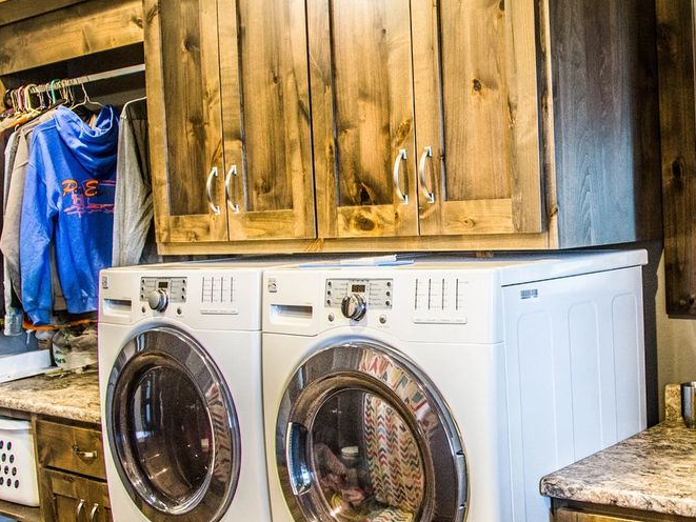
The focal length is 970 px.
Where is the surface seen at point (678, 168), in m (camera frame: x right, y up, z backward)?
(0.79, 0.22, -2.27)

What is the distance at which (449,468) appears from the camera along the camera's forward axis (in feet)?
6.06

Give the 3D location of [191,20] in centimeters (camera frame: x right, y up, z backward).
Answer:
(-42, 66, -271)

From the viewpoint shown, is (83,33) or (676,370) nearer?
(676,370)

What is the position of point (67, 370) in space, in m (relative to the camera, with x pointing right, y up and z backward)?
(-0.99, -0.39, -3.62)

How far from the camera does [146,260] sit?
332cm

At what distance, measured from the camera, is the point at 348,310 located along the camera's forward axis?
6.54 ft

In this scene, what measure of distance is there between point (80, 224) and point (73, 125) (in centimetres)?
32

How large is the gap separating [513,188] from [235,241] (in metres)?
0.94

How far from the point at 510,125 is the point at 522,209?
177 millimetres

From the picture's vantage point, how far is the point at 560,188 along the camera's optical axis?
1953 mm

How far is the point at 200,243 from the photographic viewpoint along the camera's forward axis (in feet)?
9.16

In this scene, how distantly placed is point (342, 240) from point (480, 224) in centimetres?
44

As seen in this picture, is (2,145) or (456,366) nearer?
(456,366)

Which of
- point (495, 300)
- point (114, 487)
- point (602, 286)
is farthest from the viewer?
point (114, 487)

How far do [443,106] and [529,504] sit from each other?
864 mm

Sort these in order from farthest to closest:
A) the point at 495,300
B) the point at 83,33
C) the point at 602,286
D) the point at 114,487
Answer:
1. the point at 83,33
2. the point at 114,487
3. the point at 602,286
4. the point at 495,300

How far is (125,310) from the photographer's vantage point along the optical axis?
2637 mm

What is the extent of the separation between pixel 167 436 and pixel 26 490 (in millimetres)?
912

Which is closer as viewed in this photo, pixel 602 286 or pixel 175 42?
pixel 602 286

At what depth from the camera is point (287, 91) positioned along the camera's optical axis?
96.7 inches

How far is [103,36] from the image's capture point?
10.7 feet

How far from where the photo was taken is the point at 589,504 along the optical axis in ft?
6.07
